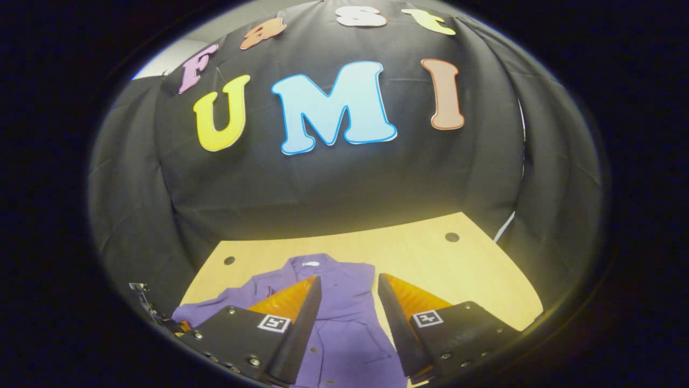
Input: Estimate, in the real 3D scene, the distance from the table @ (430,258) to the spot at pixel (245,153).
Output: 29.2in
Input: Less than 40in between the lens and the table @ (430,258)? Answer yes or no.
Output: yes
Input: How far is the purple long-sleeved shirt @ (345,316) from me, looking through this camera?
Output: 12.8in
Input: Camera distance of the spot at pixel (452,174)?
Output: 23.0in
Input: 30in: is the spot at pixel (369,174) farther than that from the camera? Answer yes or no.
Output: no
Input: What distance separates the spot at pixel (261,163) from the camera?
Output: 21.5in
